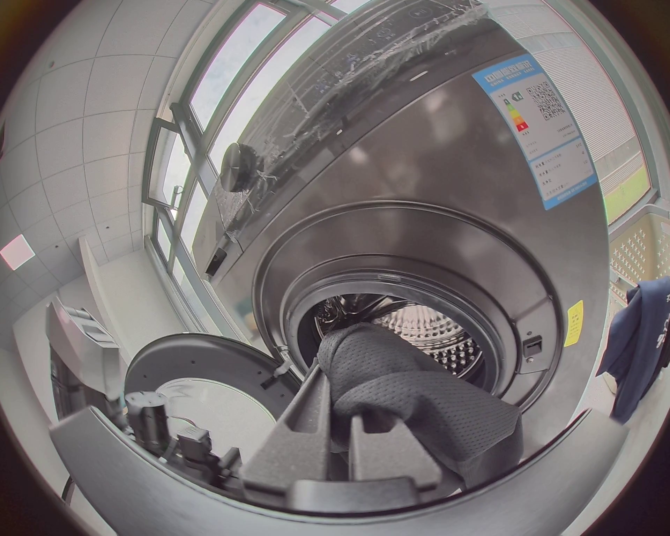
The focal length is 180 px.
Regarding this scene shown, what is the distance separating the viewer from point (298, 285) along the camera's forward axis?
23.3 cm

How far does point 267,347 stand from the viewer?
34.3 cm

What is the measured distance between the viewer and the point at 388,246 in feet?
0.520

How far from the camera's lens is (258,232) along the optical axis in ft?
0.696

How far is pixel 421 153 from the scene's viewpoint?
0.109 meters

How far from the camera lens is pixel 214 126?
1.077 metres

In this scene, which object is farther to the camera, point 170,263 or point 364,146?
point 170,263

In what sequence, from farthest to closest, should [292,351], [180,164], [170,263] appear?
[170,263]
[180,164]
[292,351]

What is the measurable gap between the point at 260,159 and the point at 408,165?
14.5 cm

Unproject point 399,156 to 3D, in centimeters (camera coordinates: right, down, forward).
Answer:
(4.7, -8.1, 11.6)

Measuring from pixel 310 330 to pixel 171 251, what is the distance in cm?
347.8

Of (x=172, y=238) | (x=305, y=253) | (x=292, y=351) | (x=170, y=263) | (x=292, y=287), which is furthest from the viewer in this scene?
(x=170, y=263)

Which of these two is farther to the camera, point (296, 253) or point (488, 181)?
point (296, 253)

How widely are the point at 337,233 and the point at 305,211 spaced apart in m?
0.038

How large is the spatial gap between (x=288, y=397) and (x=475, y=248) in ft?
1.259

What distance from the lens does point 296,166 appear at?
0.152 meters

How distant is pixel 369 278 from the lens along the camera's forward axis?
177mm

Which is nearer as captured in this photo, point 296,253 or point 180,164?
point 296,253

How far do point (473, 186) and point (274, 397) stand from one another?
0.424m

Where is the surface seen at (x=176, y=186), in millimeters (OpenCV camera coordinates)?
(-1847, -940, 1573)

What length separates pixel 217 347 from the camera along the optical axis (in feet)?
0.910

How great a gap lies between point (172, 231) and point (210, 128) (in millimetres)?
1877

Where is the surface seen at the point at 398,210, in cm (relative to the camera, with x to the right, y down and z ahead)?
(5.0, -4.5, 13.6)
